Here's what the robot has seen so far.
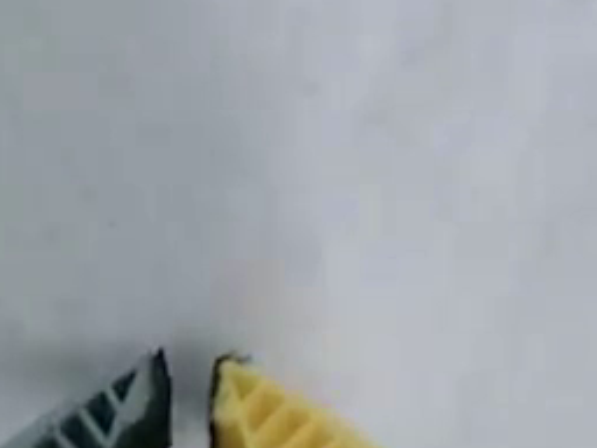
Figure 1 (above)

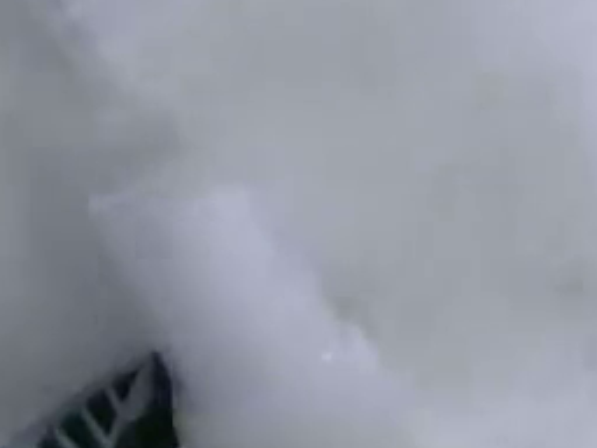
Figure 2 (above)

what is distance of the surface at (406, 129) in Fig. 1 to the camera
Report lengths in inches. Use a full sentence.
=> The surface at (406, 129) in Fig. 1 appears at a camera distance of 4.8 inches.
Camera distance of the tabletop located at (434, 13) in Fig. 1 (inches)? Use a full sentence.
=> The camera is separated from the tabletop located at (434, 13) in Fig. 1 by 4.7 inches.
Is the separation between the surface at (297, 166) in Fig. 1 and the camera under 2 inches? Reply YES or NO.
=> NO.
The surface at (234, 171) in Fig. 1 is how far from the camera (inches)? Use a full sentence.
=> Seen from the camera, the surface at (234, 171) in Fig. 1 lies at a depth of 4.9 inches.
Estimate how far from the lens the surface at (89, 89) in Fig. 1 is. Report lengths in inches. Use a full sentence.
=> From where the picture was taken, the surface at (89, 89) in Fig. 1 is about 4.8 inches away.
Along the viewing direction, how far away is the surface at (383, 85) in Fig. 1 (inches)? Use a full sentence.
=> Seen from the camera, the surface at (383, 85) in Fig. 1 lies at a depth of 4.8 inches.
